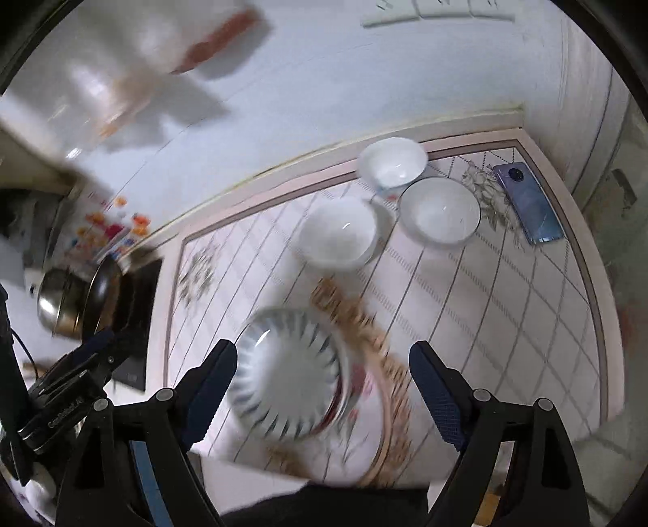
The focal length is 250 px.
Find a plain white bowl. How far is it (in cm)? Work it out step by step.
Location: (338, 235)
Edge pixels: (338, 200), (338, 270)
Apparent size = 270 - 200 = 70 px
Real size ~ 11.3 cm
Distance from the camera = focal length * real size / apparent size = 250 * 11.3 / 70 = 40.4 cm
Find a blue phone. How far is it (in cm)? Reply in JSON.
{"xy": [521, 180], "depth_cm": 29.5}
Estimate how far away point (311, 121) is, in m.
0.387
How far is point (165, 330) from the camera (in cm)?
52.6
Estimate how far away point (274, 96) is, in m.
0.330
